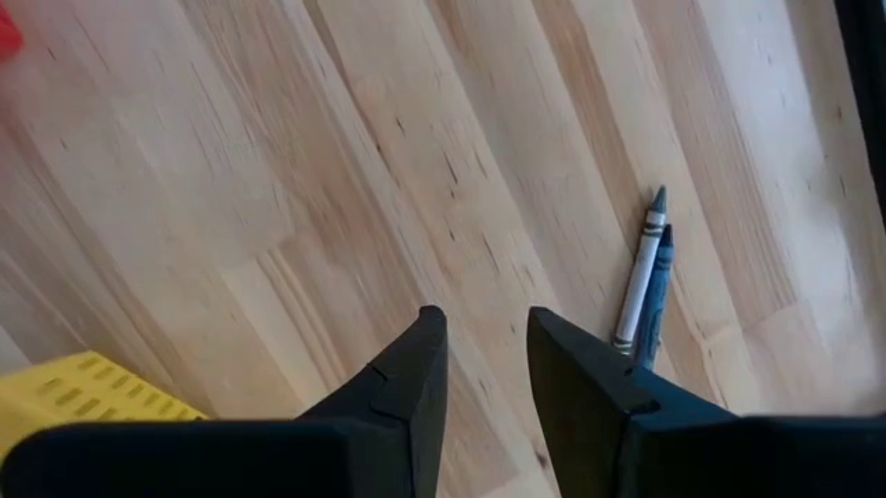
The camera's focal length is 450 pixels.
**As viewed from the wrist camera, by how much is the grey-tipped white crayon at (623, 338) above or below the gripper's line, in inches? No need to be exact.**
down 3

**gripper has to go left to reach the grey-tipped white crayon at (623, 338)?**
Nope.

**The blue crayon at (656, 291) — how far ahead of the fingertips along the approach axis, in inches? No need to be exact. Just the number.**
4

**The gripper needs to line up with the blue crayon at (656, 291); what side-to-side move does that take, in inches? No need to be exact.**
right 4

